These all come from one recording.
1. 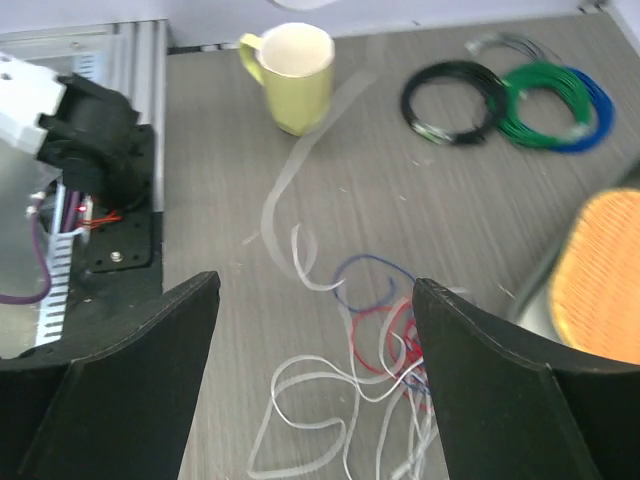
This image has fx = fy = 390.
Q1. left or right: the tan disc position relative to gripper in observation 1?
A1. right

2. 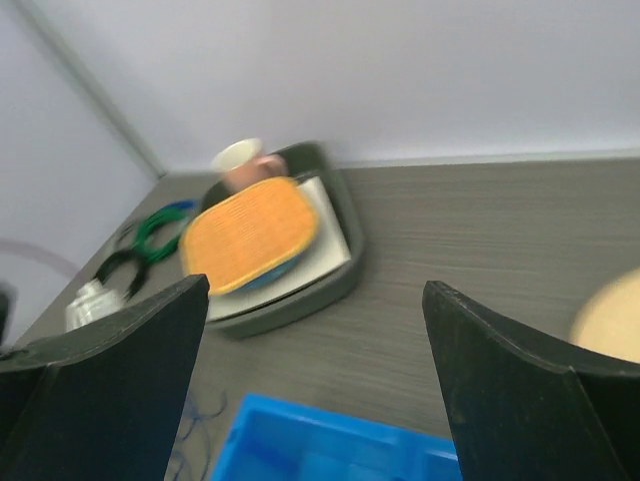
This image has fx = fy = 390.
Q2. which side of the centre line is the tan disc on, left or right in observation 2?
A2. right

